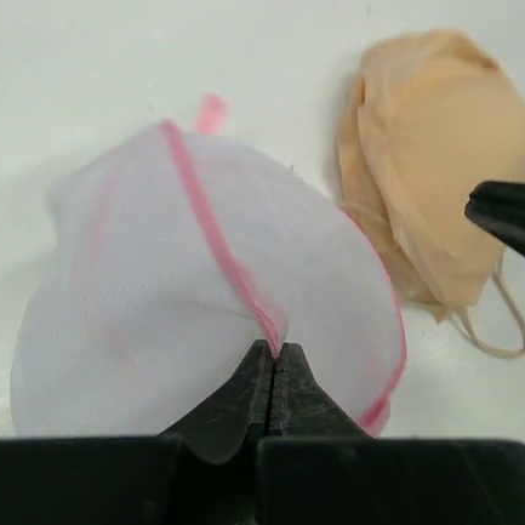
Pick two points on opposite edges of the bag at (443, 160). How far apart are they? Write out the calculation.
Physical size ≈ 18.2 cm
Edge pixels: (424, 305), (461, 35)
Apparent size = √((461 - 424)² + (305 - 35)²) = 273 px
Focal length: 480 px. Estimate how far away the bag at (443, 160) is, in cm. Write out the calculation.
Depth = focal length · physical size / apparent size = 480 · 18.2 / 273 = 32.0 cm
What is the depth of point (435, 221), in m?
0.303
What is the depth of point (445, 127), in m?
0.303
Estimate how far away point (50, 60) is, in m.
0.287
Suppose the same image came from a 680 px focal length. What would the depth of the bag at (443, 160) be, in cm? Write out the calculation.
Depth = focal length · physical size / apparent size = 680 · 18.2 / 273 = 45.3 cm
